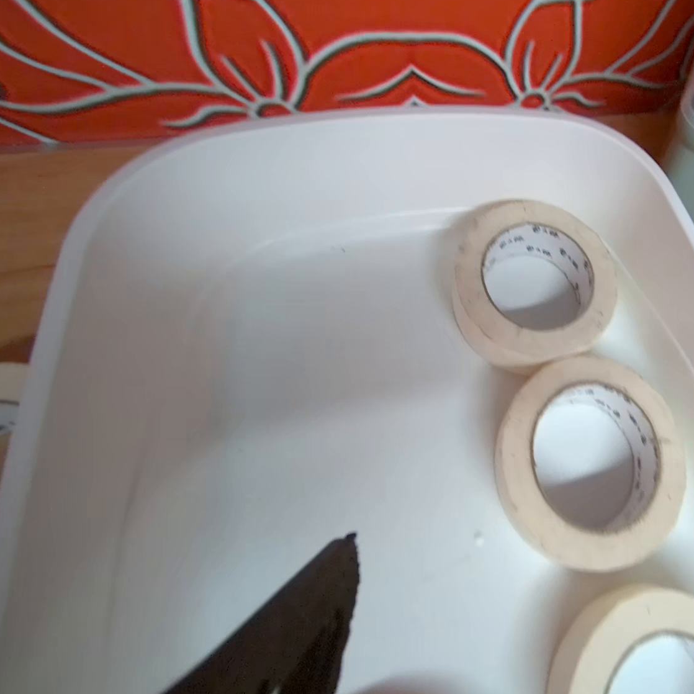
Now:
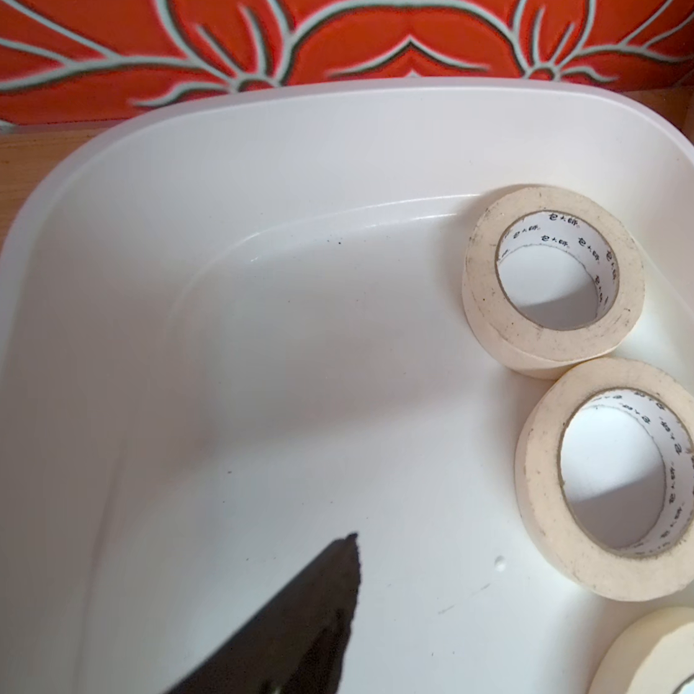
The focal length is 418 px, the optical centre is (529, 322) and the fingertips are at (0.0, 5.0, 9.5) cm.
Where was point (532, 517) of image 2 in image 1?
[506, 494]
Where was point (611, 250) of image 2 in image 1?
[588, 260]
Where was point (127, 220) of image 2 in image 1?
[160, 228]
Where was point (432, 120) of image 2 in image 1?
[427, 143]
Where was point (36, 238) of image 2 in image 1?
[88, 242]
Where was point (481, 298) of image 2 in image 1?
[468, 300]
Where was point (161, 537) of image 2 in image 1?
[179, 506]
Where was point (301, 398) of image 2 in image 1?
[304, 387]
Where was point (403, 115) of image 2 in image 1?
[402, 139]
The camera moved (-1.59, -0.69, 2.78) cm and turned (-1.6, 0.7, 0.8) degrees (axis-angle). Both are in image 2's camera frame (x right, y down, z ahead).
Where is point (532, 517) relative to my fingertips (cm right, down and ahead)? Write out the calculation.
Same point in image 1: (506, 494)
Lens distortion: small
With the camera's turn undone = (506, 494) rotated by (1.6, -0.7, -0.8) degrees = (503, 481)
Parallax in y = 481 − 517 = -36 px
Pixels from centre = 481 − 322 = 159 px
Depth = (focal length × move down − pixels from centre × move ahead) / parallax = (418 × (-0.69) − 159 × 2.78) / (-36) = (-288.42 − 442.02) / (-36) = -730.44 / (-36) = 20.3 cm
Right of the camera ≈ 0.1 cm
Down from the camera ≈ 8.9 cm
From the fingertips = (right, down, depth) − fingertips = (0.1, 8.9, 20.3) − (0.0, 5.0, 9.5) = (0.1, 3.9, 10.8) cm
Between the fingers? no
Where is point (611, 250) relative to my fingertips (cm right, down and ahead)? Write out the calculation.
Same point in image 1: (588, 260)
Lens distortion: small
With the camera's turn undone = (588, 260) rotated by (1.6, -0.7, -0.8) degrees = (582, 247)
Parallax in x = 582 − 611 = -29 px
Pixels from centre = 582 − 529 = 53 px
Depth = (focal length × move right − pixels from centre × move ahead) / parallax = (418 × (-1.59) − 53 × 2.78) / (-29) = (-664.62 − 147.34) / (-29) = -811.96 / (-29) = 28.0 cm
Right of the camera ≈ 5.5 cm
Down from the camera ≈ -4.5 cm
From the fingertips = (right, down, depth) − fingertips = (5.5, -4.5, 28.0) − (0.0, 5.0, 9.5) = (5.5, -9.5, 18.5) cm
Between the fingers? no
